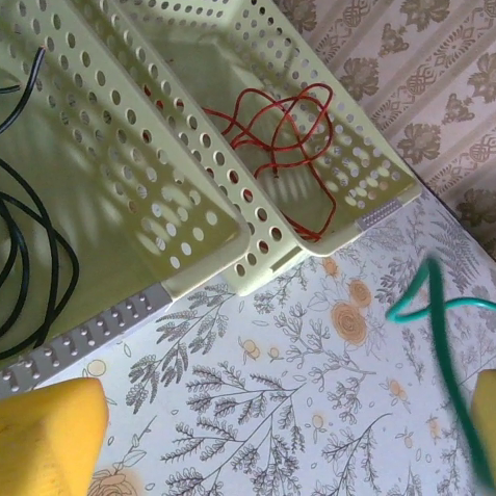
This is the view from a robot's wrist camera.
Q: Determine if the end effector, advanced 0.4 m along its pointing direction, would still be short of the basket at column 147, row 220. Answer yes or no.
A: No
Q: left shift needed to align gripper with the grey strip at column 33, row 368? Answer yes or no.
A: Yes
Q: Tool tip moves 0.05 m along its heading. Still short of the grey strip at column 33, row 368 afterwards? Answer yes or no.
A: No
Q: In which lateral direction, left or right, does the basket at column 147, row 220 sit relative to the gripper?
A: Left
